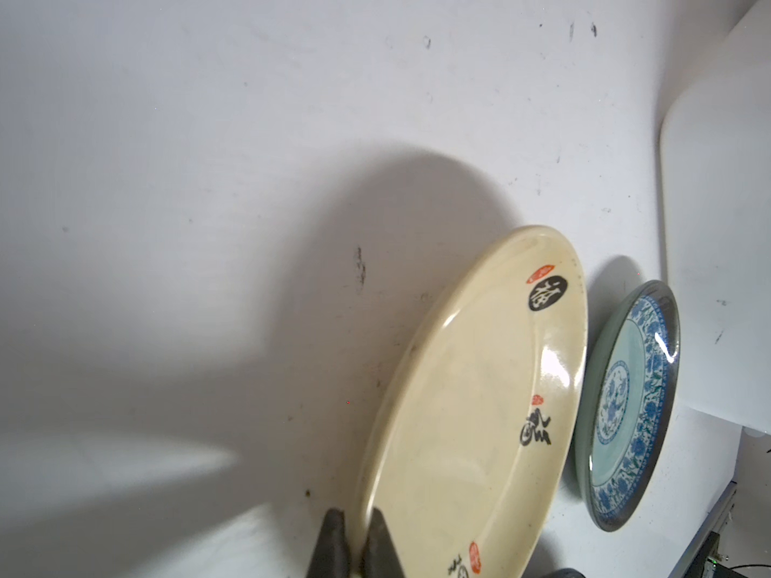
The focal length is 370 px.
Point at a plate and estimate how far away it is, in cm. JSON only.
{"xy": [633, 361], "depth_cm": 25.6}
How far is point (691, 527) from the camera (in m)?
0.503
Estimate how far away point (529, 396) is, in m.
0.170
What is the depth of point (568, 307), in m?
0.155
